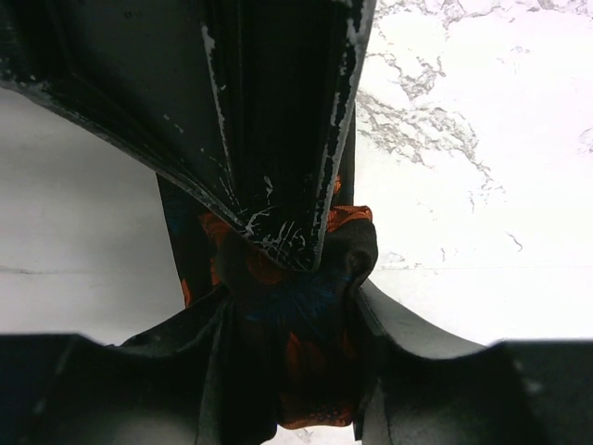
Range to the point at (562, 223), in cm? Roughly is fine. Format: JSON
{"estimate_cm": 17}
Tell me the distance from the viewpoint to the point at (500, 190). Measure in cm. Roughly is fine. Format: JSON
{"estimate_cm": 16}
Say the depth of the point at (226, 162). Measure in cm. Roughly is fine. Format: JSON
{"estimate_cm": 8}
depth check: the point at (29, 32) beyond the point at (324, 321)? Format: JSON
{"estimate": false}
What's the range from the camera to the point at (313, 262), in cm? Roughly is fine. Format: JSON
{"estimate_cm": 11}
